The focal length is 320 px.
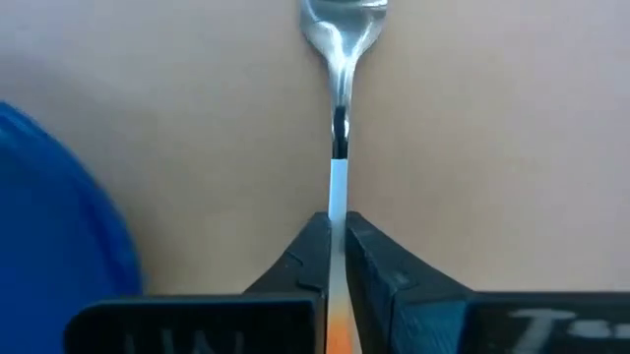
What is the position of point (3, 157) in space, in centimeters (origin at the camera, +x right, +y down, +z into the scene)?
(-10.5, -0.6, 10.6)

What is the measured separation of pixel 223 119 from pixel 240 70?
17 millimetres

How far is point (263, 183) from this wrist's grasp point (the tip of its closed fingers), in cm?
3.3

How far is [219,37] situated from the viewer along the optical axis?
0.329 feet

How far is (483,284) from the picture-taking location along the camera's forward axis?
12.2 cm

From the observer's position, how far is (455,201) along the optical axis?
11.5 cm

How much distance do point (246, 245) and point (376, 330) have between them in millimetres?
60

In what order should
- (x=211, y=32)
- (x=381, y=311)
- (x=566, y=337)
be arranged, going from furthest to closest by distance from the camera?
1. (x=211, y=32)
2. (x=381, y=311)
3. (x=566, y=337)

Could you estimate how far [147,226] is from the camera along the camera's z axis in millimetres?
113

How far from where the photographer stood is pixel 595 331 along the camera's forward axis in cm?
3.5

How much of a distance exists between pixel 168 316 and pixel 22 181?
0.372ft

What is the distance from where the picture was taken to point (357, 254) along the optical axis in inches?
3.25

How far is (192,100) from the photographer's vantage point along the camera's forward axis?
10.4 centimetres

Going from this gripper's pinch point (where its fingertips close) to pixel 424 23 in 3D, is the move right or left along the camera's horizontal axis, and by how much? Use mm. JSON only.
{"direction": "right", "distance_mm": 25}

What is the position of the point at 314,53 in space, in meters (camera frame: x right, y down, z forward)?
(0.000, -0.040, 0.103)

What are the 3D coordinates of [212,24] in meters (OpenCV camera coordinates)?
(-0.033, -0.048, 0.099)

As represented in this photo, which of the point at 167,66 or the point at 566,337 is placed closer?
the point at 566,337

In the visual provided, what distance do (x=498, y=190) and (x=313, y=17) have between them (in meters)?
0.09

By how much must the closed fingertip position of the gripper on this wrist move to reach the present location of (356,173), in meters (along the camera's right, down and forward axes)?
(0.004, -0.019, 0.002)

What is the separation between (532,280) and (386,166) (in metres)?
0.07

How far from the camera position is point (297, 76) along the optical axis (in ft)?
0.34

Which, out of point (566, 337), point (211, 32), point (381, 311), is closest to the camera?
point (566, 337)

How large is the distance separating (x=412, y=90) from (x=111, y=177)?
108 mm

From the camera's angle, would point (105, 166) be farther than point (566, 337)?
Yes

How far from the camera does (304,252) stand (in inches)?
2.90
